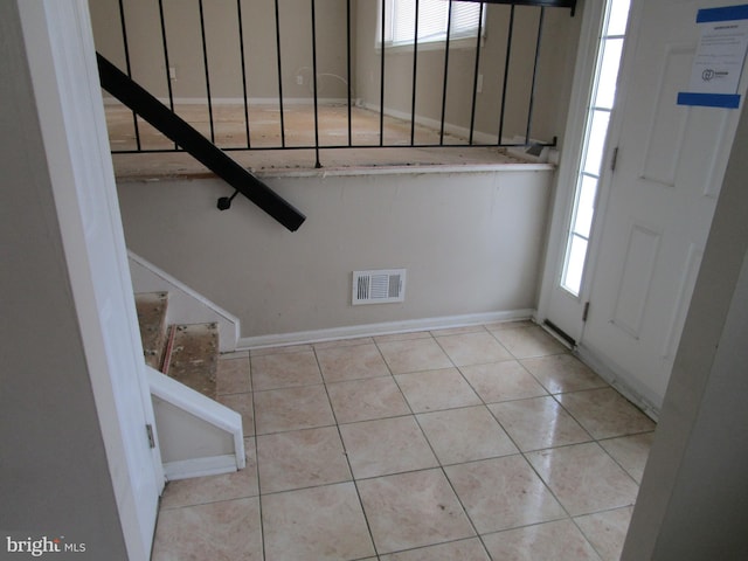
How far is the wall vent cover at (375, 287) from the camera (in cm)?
271.0
